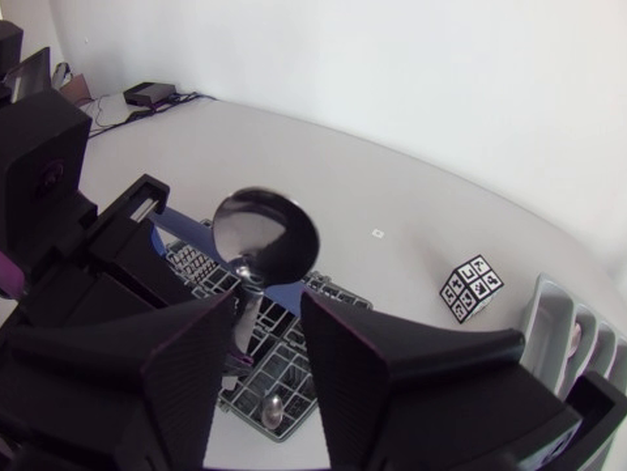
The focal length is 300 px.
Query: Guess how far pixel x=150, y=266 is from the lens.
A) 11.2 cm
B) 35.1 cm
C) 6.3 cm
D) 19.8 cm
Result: A
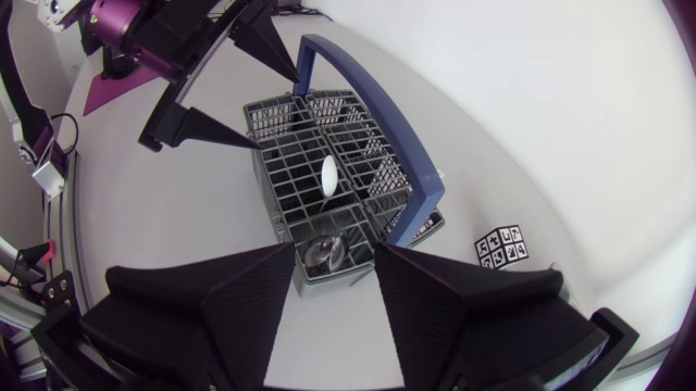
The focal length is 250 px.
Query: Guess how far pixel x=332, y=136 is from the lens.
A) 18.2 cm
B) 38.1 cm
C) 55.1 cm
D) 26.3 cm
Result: D
